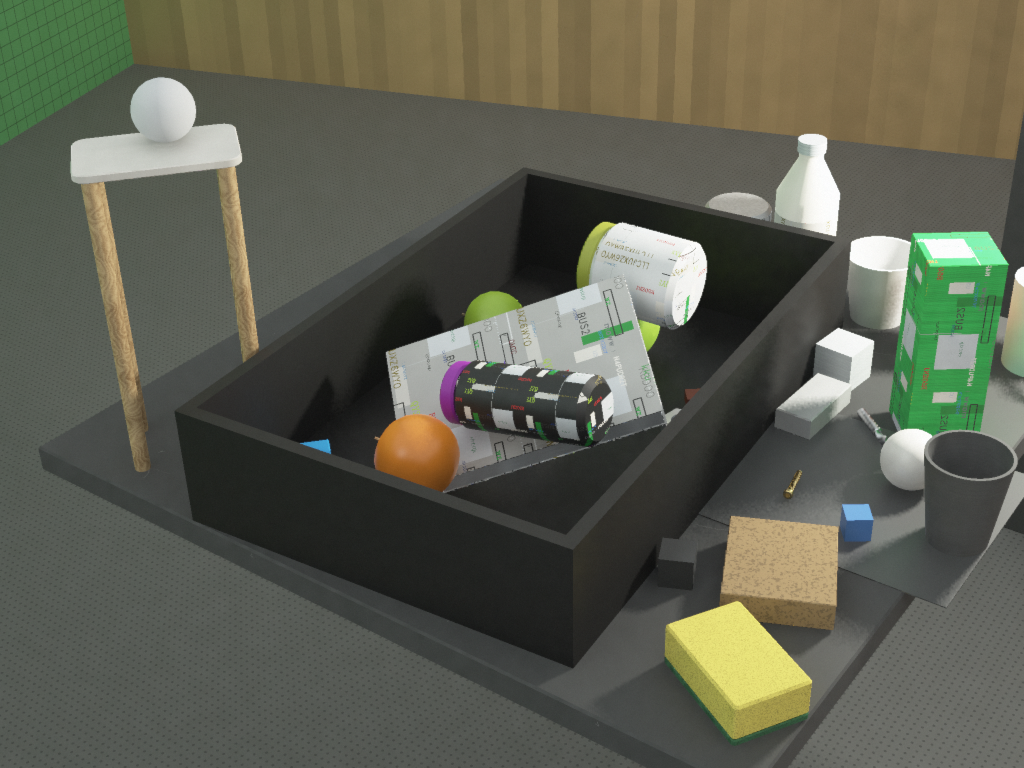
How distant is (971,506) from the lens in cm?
126.0

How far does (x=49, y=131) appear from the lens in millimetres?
4492

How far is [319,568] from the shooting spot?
1.30 metres

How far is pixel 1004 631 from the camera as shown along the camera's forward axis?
2.50 m

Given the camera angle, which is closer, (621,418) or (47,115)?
(621,418)

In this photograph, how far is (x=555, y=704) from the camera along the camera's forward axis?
116.8 cm

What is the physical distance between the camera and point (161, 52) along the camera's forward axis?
4.93m

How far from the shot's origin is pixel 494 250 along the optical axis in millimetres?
1704

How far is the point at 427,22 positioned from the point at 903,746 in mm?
2932

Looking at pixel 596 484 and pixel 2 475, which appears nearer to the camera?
pixel 596 484

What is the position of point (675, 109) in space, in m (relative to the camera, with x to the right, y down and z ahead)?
(0.484, -0.812, 4.413)

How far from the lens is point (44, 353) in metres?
3.36

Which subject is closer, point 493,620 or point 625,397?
point 493,620

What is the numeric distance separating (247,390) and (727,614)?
0.49m

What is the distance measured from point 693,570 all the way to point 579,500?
15.8cm

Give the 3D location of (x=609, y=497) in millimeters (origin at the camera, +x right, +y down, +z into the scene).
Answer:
(77, 90, 1184)

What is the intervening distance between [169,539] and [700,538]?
1.65m
